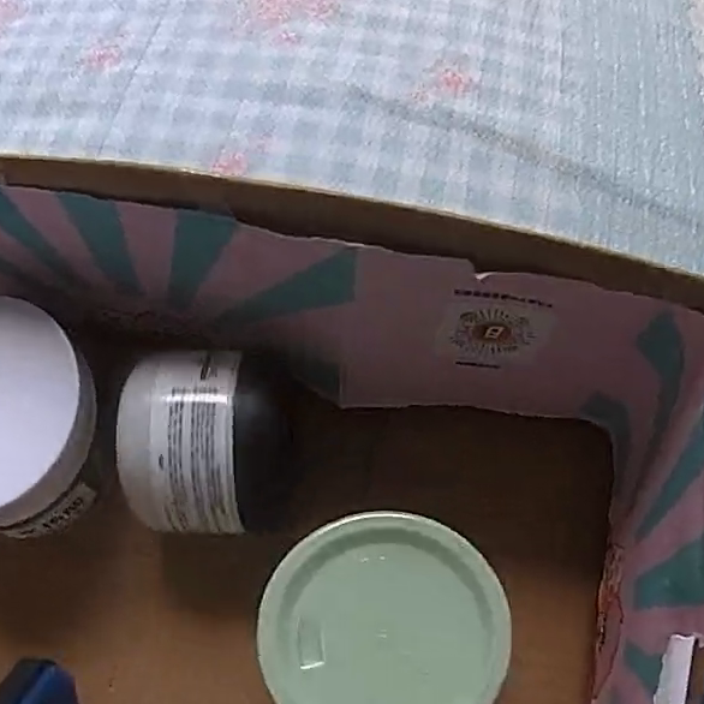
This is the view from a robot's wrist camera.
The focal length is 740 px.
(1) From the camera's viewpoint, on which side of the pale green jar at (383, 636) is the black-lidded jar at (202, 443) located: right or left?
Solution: left
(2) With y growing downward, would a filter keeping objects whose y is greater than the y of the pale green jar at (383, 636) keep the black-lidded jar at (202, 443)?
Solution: no
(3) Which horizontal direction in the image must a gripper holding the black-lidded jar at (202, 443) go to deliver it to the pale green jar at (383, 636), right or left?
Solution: right
